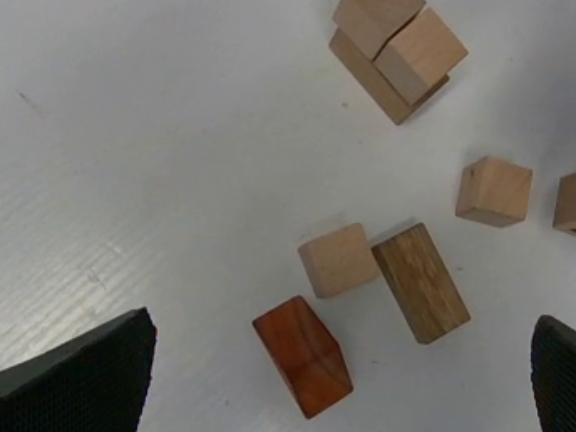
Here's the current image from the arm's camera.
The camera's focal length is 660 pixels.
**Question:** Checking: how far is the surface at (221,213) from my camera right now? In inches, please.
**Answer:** 13.8

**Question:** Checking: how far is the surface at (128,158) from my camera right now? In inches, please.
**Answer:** 13.7

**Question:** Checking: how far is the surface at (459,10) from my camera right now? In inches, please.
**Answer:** 15.3

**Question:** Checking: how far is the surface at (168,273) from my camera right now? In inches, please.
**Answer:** 13.4

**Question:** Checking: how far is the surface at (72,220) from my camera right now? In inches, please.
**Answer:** 13.3

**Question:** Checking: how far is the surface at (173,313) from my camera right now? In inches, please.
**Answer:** 13.3

